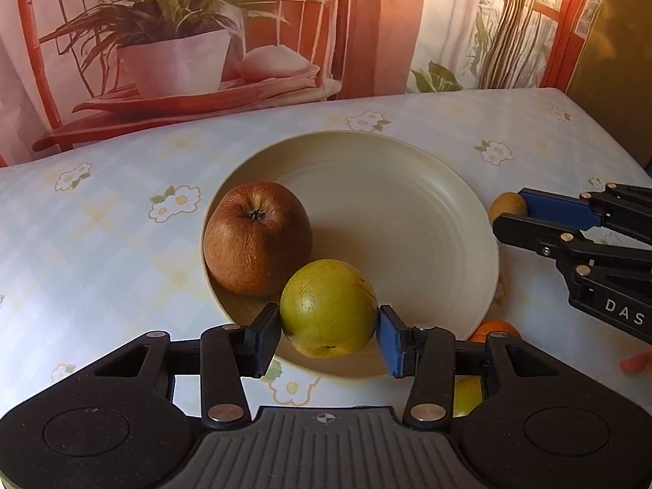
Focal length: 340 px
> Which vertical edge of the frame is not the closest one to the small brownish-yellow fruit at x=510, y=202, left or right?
Left
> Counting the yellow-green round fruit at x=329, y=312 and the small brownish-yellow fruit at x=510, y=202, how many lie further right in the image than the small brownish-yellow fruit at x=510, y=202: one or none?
None
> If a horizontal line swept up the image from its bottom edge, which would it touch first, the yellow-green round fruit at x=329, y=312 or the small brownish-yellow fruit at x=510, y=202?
The yellow-green round fruit
